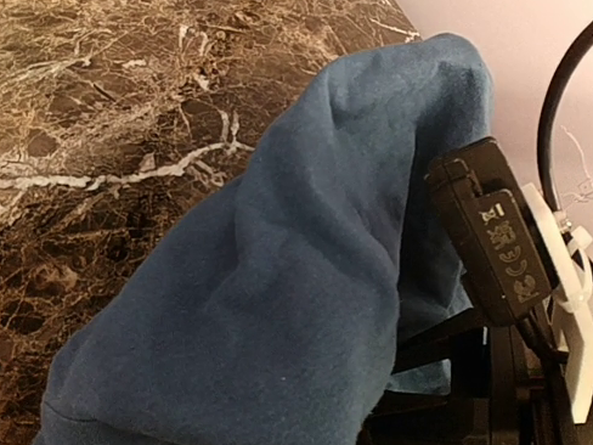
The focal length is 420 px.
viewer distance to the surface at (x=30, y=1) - 7.6 in
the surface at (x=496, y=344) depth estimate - 5.5 in
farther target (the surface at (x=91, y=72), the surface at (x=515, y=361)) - The surface at (x=91, y=72)
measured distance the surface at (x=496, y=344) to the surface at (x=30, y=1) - 11.9 in
